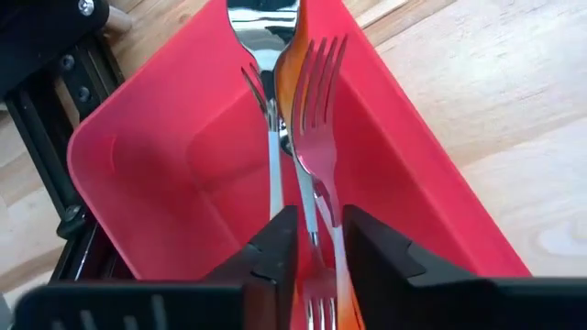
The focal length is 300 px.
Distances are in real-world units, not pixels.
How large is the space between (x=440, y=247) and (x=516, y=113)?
3.06 inches

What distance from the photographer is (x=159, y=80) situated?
12.9 cm

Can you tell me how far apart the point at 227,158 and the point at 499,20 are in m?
0.157

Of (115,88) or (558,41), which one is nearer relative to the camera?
(558,41)

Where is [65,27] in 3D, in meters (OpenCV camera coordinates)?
(-0.132, -0.080, 0.168)

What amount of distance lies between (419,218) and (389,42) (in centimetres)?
9.4

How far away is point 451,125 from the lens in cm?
15.3

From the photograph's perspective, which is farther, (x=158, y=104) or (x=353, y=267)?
(x=158, y=104)

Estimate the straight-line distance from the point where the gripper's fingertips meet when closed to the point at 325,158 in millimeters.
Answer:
23

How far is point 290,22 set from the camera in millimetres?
89

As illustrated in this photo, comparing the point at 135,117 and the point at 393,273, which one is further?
the point at 135,117

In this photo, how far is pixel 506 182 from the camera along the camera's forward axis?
151 millimetres

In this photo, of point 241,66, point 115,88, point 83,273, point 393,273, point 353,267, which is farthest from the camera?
point 115,88

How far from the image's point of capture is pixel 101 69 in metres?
0.178

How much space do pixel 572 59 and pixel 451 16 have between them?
58 mm

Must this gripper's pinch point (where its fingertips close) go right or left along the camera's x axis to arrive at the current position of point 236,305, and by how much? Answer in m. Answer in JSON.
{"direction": "left", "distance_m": 0.017}

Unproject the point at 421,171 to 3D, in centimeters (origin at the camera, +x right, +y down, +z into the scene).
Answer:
(6.4, 0.2, 15.2)

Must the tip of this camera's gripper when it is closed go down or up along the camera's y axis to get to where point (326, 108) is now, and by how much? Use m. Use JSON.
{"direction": "up", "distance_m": 0.041}

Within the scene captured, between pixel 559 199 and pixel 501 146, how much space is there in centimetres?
3.9

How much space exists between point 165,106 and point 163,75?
2.2 cm

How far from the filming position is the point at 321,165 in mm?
113

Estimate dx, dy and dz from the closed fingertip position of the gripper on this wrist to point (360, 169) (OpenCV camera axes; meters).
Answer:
(0.025, -0.018, 0.051)

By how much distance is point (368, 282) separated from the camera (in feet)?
0.253

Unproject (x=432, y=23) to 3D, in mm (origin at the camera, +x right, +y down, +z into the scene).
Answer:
(69, -73, 149)

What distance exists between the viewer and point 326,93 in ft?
0.364

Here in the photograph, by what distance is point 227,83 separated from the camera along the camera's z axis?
163 millimetres

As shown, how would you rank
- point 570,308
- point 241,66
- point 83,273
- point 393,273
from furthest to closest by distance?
point 241,66, point 83,273, point 393,273, point 570,308
